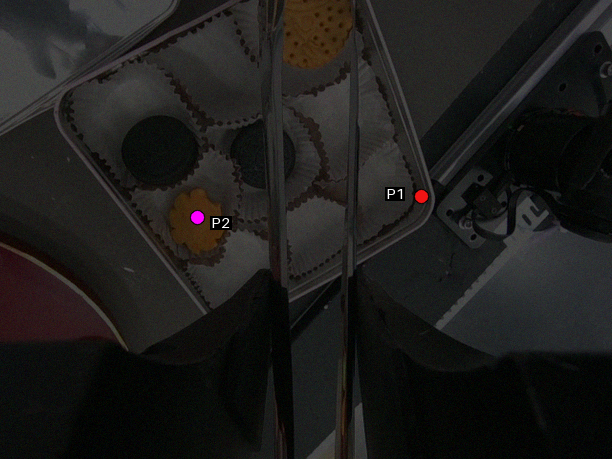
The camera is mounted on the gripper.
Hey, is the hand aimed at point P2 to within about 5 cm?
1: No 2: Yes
1: No

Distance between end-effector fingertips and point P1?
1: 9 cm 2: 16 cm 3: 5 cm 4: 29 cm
2: 16 cm

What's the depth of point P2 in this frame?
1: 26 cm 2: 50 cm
1: 26 cm

